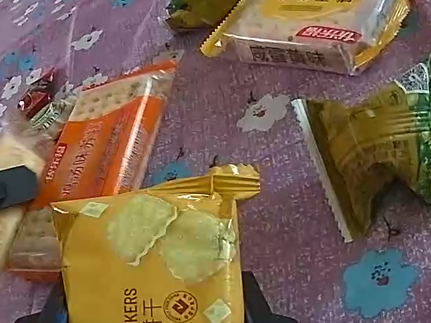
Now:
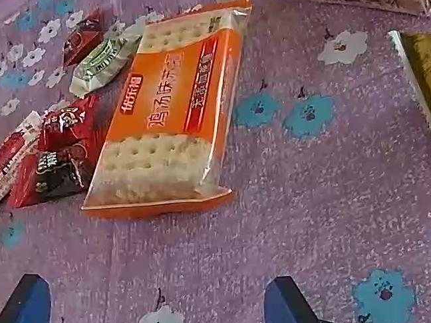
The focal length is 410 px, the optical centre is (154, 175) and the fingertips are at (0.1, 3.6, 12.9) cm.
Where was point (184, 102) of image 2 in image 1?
[92, 174]
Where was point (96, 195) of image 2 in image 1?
[15, 259]
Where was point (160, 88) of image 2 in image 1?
[77, 158]
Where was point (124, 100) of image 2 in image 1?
[48, 169]
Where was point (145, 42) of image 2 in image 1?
[77, 108]
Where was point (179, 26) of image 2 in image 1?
[106, 93]
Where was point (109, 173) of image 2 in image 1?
[26, 240]
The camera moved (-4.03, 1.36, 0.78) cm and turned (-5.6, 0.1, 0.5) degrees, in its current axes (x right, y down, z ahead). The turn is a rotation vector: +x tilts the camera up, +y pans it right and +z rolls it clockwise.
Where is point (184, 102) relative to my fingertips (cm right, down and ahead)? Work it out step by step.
In image 1: (92, 174)
Lens distortion: small
Without the rotation = (92, 174) rotated by (5.6, -0.1, -0.5) degrees = (91, 134)
Disparity in x = 91 - 184 = -93 px
Pixels from centre = 91 - 154 = -63 px
Depth = (focal length * move right - pixels from centre * move ahead) / disparity = (410 * (-4.03) - (-63) * 0.78) / (-93) = (-1652.3 - (-49.14)) / (-93) = -1603.16 / (-93) = 17.2 cm
Right of the camera = (x - centre x) * depth / focal length = (184 - 154) * 17.2 / 410 = 1.3 cm
Down from the camera = (y - centre y) * depth / focal length = (102 - 175) * 17.2 / 410 = -3.1 cm
From the fingertips = (right, down, depth) - fingertips = (1.3, -3.1, 17.2) - (0.1, 3.6, 12.9) = (1.2, -6.7, 4.3) cm
Between the fingers? no
